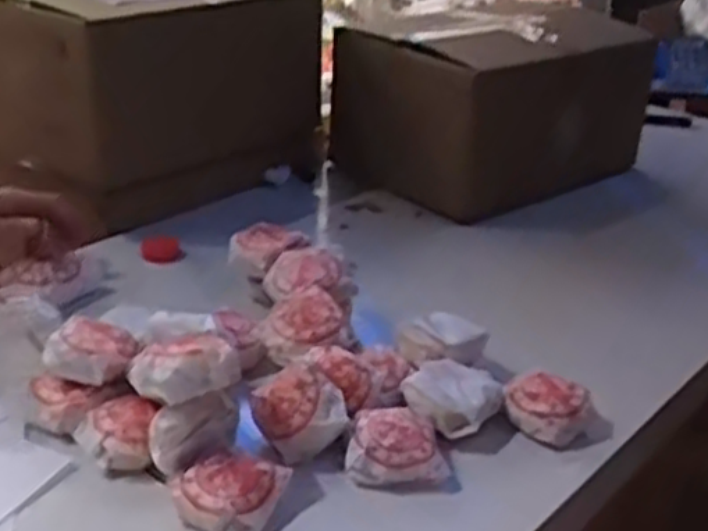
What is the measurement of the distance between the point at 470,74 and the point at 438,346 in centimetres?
36.0

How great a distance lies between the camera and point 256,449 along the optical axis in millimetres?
735

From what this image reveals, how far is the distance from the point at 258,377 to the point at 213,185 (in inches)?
14.41

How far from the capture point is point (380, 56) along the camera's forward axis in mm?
1126

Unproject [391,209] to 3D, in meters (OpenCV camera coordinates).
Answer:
(0.044, -0.067, 1.132)

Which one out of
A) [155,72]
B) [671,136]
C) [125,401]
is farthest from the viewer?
[671,136]

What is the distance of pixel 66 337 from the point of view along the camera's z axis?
2.423 feet

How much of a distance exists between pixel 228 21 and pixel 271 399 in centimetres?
52.2

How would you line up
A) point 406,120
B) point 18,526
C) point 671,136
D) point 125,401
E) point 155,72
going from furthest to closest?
point 671,136 → point 406,120 → point 155,72 → point 125,401 → point 18,526

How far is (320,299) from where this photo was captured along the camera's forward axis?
32.39 inches

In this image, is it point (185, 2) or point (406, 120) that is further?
point (406, 120)

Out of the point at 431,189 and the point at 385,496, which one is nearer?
the point at 385,496

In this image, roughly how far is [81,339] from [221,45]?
18.54 inches

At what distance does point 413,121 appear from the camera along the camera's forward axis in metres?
1.158

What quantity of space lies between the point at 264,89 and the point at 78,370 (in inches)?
19.83

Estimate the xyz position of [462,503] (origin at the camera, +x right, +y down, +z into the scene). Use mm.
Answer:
(79, 174, 699)

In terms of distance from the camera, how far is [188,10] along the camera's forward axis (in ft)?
3.437

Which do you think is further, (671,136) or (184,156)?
(671,136)

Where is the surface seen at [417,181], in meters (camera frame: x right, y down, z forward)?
(0.082, -0.107, 1.223)

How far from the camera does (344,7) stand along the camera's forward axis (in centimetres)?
280.9

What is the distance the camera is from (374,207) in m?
1.147

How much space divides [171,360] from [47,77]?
47.3 cm

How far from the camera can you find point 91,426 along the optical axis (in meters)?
0.721
